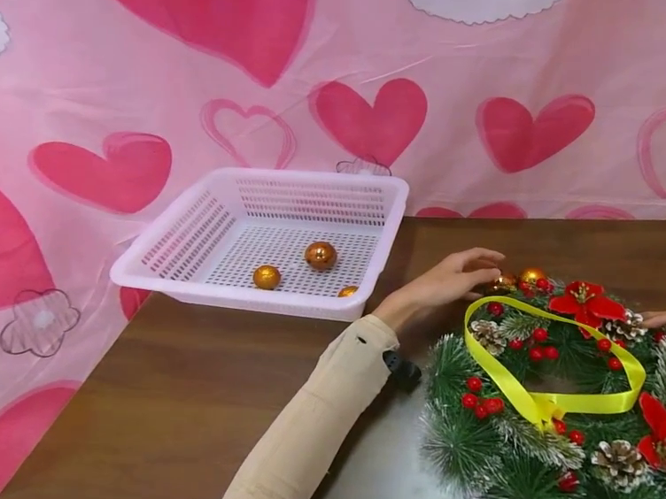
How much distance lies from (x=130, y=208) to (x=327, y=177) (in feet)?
0.942

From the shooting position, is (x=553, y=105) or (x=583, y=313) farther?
(x=553, y=105)

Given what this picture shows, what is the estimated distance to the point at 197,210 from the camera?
0.704 meters

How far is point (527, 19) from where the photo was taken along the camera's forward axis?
1.288ft

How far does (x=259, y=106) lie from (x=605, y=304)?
543 millimetres

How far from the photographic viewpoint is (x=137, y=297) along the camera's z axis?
706 mm

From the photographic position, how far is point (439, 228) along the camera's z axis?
0.666 m

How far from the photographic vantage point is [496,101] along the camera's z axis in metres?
0.480

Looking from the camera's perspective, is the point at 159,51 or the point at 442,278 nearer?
the point at 442,278

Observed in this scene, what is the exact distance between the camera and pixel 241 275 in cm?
67.0

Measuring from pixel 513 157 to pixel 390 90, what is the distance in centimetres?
20.0

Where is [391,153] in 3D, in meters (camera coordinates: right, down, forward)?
(0.086, -0.155, 0.592)

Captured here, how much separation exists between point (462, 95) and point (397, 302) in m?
0.292

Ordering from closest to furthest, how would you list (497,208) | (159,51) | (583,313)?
(583,313) → (159,51) → (497,208)

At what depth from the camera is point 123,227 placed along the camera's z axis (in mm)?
693

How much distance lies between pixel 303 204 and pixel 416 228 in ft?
0.631

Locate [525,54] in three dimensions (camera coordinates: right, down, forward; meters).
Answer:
(0.213, -0.244, 0.424)

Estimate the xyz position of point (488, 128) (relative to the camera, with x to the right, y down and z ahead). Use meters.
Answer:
(0.204, -0.180, 0.513)

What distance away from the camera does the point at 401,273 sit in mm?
609

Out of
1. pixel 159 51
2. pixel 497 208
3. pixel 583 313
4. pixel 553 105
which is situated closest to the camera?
pixel 583 313

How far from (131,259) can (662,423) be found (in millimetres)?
647

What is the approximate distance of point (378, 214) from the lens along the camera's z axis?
0.663m
